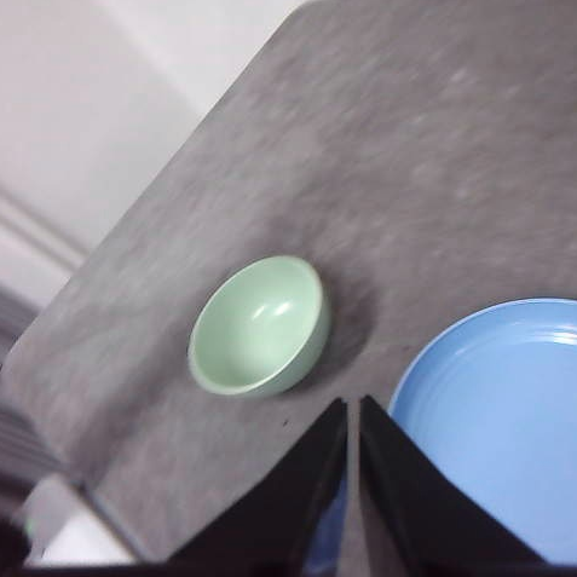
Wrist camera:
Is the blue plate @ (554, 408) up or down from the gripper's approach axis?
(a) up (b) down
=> b
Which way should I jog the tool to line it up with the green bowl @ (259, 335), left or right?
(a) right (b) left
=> b
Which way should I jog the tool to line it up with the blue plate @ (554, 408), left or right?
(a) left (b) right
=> b
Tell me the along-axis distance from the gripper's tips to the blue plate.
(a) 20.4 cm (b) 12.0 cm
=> a
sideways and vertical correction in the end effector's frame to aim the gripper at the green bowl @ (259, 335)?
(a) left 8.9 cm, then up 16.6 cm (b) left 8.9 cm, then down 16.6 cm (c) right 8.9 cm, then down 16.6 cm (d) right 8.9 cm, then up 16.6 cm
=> b
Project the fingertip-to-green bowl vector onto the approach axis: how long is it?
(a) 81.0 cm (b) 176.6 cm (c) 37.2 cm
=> c
